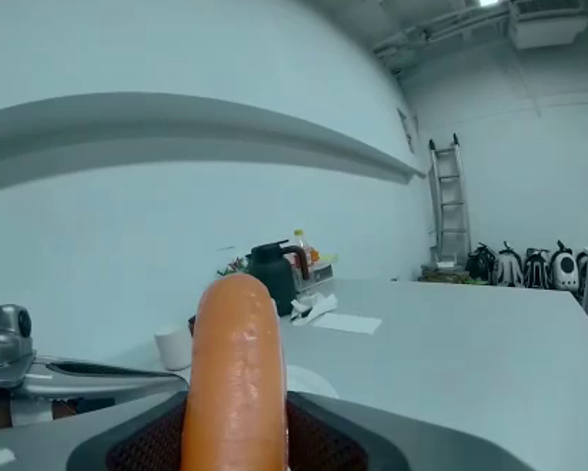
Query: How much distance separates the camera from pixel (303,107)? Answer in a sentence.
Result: Pixel (303,107) sits 100.2 centimeters from the camera.
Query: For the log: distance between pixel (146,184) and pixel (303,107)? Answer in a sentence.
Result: A straight line from pixel (146,184) to pixel (303,107) would be 78.5 centimeters long.
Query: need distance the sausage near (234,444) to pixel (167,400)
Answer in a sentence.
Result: The estimated distance from pixel (167,400) to the sausage near (234,444) is 3.5 centimeters.
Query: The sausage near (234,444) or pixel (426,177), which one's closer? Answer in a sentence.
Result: Comparing how far pixel (426,177) and the sausage near (234,444) are from the camera, the nearer is the sausage near (234,444).
